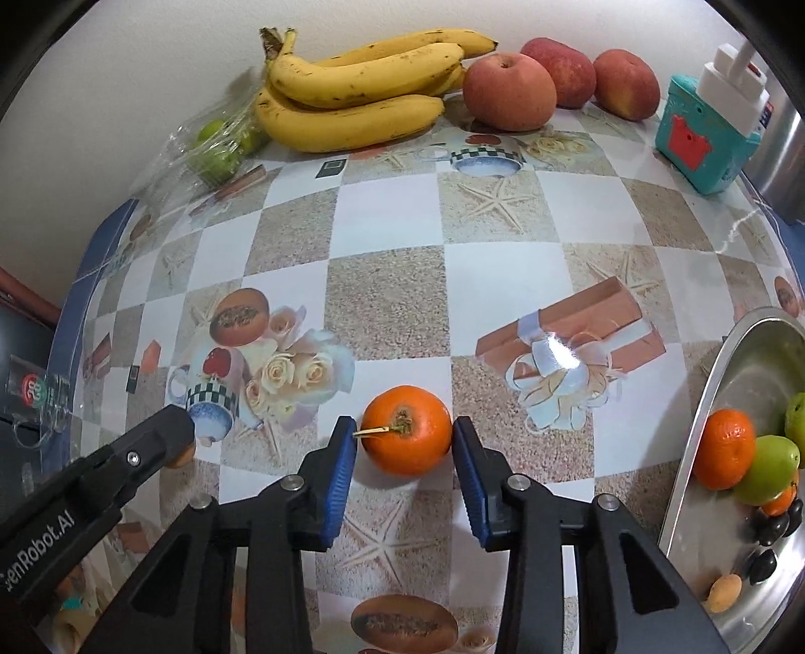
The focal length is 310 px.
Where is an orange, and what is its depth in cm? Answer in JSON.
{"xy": [417, 416], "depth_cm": 10.8}
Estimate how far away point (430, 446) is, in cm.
10.6
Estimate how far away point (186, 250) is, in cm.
21.3
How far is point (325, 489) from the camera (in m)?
0.074
